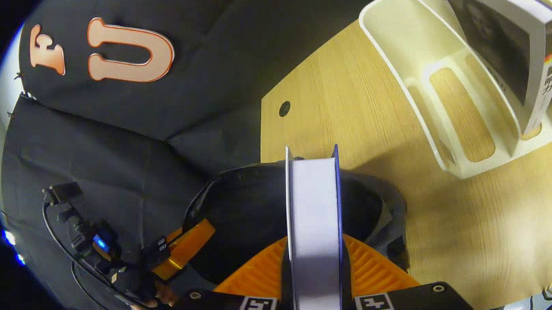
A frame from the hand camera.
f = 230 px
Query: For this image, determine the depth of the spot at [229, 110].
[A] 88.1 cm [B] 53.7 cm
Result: [A]
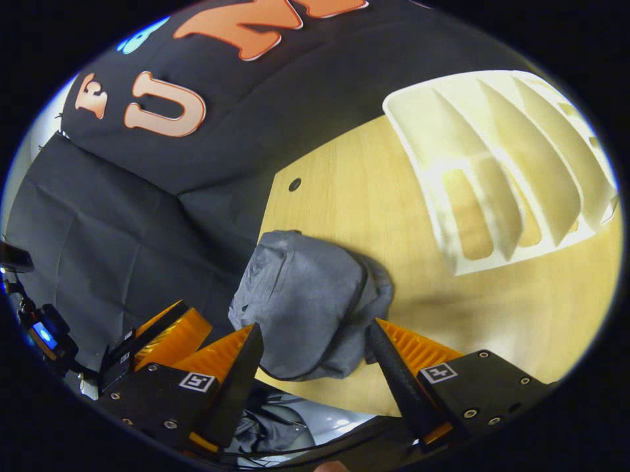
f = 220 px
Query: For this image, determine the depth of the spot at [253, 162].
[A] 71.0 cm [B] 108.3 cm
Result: [A]
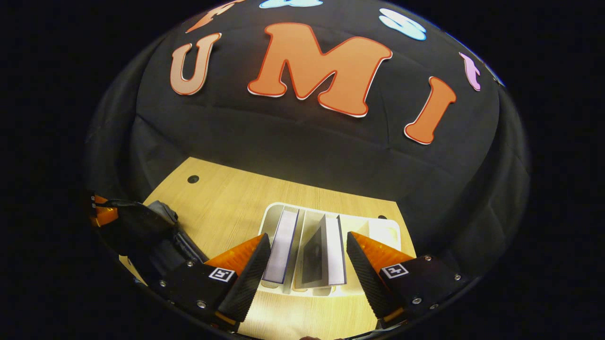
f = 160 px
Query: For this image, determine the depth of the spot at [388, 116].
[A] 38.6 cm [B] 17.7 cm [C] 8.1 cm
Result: [A]
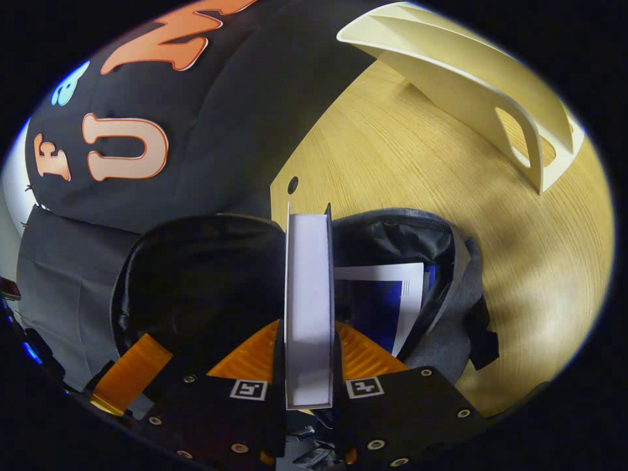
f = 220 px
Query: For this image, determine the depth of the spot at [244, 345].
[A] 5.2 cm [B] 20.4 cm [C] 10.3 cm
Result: [C]
